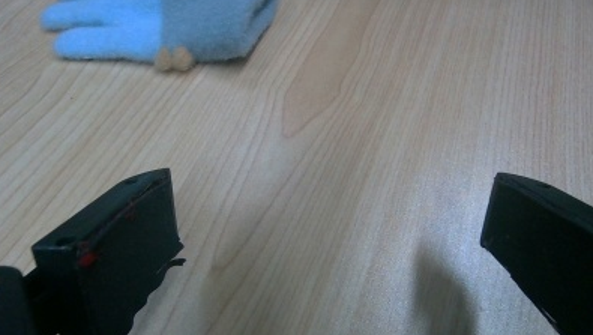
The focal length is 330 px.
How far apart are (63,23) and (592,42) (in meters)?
0.272

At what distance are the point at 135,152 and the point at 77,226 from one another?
0.078 meters

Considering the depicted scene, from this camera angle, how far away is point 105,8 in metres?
0.173

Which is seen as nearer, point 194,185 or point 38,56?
point 194,185

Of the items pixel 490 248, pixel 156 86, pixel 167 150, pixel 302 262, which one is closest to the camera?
pixel 490 248

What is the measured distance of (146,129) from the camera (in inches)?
5.57

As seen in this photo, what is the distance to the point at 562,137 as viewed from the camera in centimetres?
13.1

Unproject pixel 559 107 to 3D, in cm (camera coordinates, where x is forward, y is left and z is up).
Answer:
(13.9, -11.3, 2.6)

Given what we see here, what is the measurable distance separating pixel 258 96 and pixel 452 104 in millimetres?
86

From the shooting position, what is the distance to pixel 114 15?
17.1 cm

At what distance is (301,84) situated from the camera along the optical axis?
0.152 meters

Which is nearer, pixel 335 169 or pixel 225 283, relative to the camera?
pixel 225 283

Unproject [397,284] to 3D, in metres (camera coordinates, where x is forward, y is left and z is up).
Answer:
(0.104, -0.032, -0.038)

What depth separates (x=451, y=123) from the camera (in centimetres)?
13.7

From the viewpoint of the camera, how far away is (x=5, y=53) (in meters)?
0.173

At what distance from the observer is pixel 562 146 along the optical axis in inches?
5.07

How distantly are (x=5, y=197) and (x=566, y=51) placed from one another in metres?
0.256

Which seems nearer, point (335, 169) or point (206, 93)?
point (335, 169)

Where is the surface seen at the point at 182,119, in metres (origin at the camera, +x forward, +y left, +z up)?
(0.144, 0.050, 0.021)

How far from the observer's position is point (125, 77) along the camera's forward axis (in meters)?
0.160

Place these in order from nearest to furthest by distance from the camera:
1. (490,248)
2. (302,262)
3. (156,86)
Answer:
(490,248) < (302,262) < (156,86)

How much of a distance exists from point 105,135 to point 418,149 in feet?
0.432

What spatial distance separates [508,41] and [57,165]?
0.707ft
